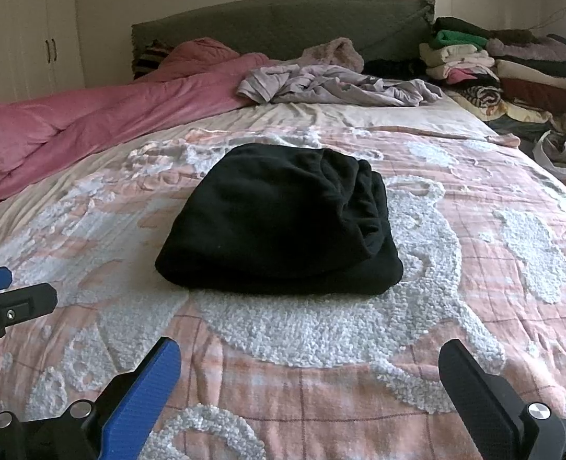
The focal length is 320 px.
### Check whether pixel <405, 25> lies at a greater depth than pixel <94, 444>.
Yes.

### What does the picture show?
A folded black cloth item lies on a patterned bedspread, with gripper fingers at the edges of the view and more fabric behind.

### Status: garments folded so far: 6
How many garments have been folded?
6 garments have been folded so far.

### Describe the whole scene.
A bed with a pink and white patterned cover has a folded black cloth item in the middle. Behind it are a bunched reddish-pink cloth, a crumpled grey cloth and stacks of folded clothes, with a dark headboard and a pale cabinet further back. Black and blue gripper fingers reach in at the bottom.

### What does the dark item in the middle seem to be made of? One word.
Fabric

